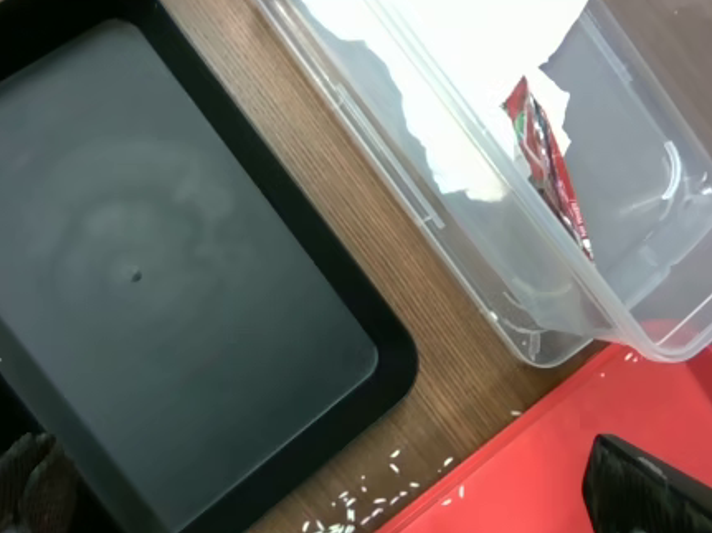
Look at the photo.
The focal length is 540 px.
**Question:** Would shoving the red wrapper leftward bring it closer to the middle of the picture?
**Answer:** yes

**Question:** Would nudging the camera leftward bring the red wrapper closer to the middle of the view?
**Answer:** no

